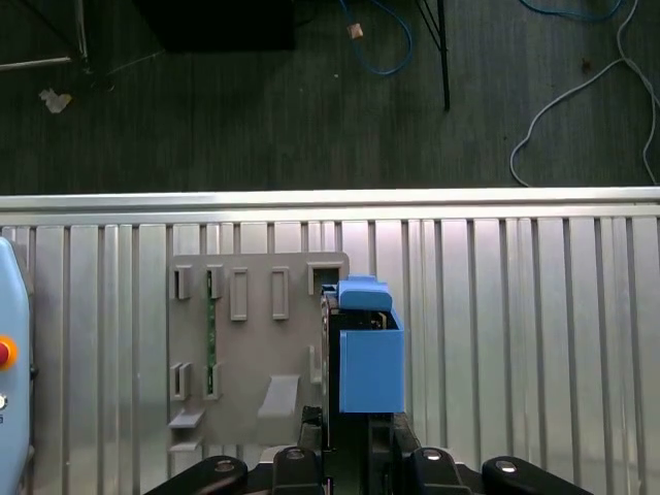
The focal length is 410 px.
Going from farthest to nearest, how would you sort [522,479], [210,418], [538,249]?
[538,249], [210,418], [522,479]

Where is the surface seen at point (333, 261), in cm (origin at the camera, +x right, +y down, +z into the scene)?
(0.4, 1.0, 47.0)

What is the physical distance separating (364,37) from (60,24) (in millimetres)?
957

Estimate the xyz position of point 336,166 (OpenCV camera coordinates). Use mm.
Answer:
(20, -277, 1312)

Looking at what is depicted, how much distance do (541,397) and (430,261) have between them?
0.692 feet

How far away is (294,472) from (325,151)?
127.3 centimetres

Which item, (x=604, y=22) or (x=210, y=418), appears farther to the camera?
(x=604, y=22)

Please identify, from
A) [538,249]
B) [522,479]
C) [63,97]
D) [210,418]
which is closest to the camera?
[522,479]

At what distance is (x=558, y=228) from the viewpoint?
0.492 metres

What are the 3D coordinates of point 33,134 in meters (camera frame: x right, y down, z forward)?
(-0.949, -0.378, 1.289)

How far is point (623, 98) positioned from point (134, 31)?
1.637 metres

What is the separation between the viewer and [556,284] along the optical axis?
1.606 feet

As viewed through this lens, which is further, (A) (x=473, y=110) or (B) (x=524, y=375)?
(A) (x=473, y=110)

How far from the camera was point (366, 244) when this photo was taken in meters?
0.484

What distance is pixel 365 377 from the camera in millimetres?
119

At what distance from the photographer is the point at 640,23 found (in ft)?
4.512

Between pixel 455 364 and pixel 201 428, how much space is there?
30.0 cm

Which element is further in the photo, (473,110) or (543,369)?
(473,110)

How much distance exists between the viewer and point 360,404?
4.66 inches

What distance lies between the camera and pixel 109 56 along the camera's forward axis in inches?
51.25

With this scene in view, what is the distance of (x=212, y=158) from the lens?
1.301 m

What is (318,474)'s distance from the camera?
3.87 inches

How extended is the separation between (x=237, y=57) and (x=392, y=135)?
0.563 meters
